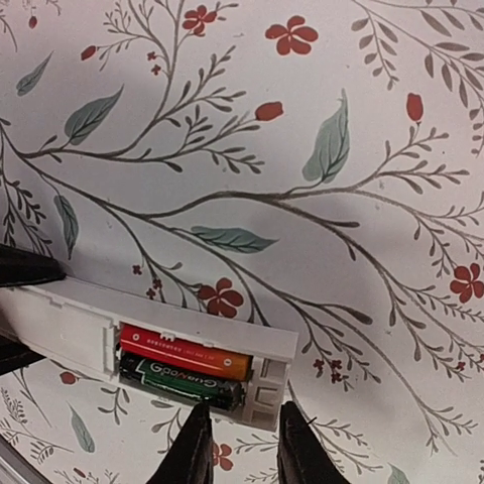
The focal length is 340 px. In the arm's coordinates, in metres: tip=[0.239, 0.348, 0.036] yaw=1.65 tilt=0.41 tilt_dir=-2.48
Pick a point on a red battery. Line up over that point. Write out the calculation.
Red battery: pixel (214, 362)
Going straight down, the gripper lands at: (260, 373)
Error right in the picture ≈ -0.010 m
Error up in the picture ≈ 0.015 m
Picture right, in the arm's axes = (cos(yaw), sin(yaw)) = (cos(1.65), sin(1.65)) = (-0.079, 0.997)
Picture up, in the arm's axes = (-sin(yaw), cos(yaw)) = (-0.997, -0.079)
Move = error right · picture right + error up · picture up = -0.010 · (-0.079, 0.997) + 0.015 · (-0.997, -0.079) = (-0.014, -0.011) m
Goal = tip + move = (0.239, 0.348) + (-0.014, -0.011) = (0.225, 0.337) m
Length of the move = √((-0.014)² + (-0.011)²) = 0.018 m
Lined up to begin with (within 0.02 m)? 0.018 < 0.02, so yes
